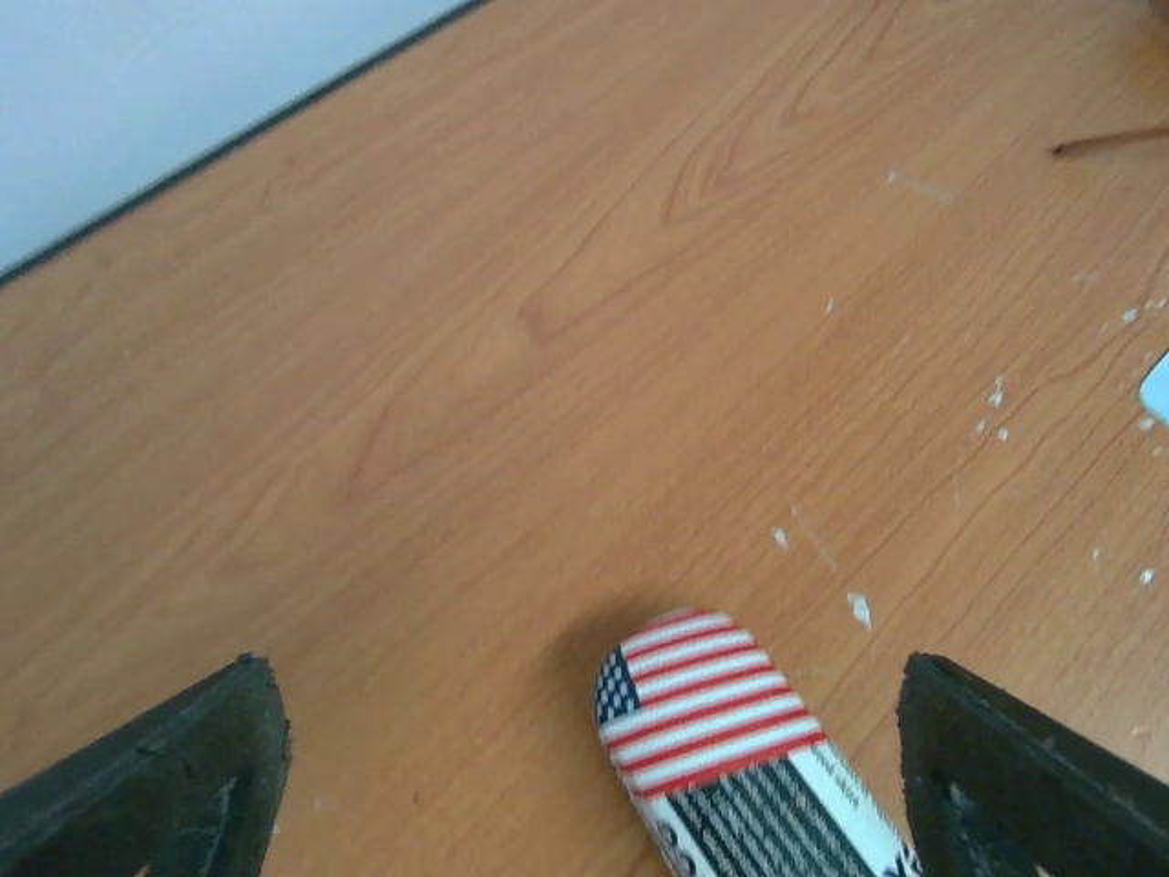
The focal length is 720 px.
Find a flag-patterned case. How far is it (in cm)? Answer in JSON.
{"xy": [740, 786], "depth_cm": 19.9}
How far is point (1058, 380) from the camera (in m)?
0.303
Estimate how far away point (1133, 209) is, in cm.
34.3
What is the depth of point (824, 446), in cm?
29.3
